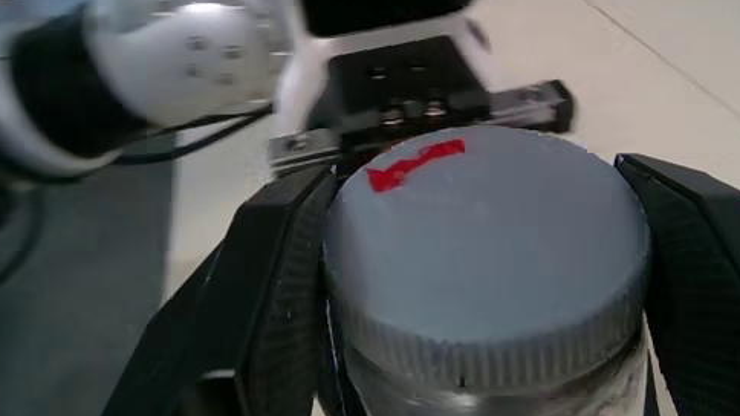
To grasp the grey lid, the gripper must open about 0.043 m.
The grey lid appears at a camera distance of 0.082 m.
